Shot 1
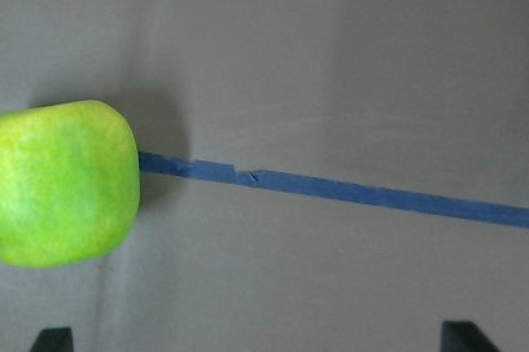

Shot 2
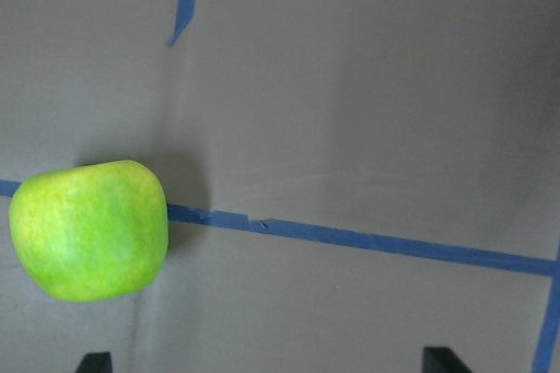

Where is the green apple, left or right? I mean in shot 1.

left

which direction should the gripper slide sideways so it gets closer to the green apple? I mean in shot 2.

left

